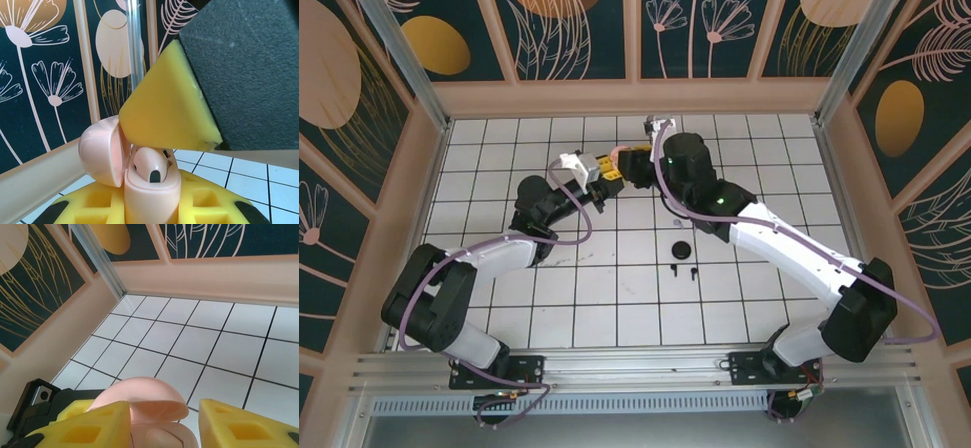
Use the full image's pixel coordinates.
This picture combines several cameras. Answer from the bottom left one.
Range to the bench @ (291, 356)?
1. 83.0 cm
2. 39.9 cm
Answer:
2
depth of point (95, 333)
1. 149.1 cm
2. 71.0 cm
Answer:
2
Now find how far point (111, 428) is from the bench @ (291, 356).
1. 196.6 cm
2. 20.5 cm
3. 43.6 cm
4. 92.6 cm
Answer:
3
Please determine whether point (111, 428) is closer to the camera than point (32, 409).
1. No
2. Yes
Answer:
2
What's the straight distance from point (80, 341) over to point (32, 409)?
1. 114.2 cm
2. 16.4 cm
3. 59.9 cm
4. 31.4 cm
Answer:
3
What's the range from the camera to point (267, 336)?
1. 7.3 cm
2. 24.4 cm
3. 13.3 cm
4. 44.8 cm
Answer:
4
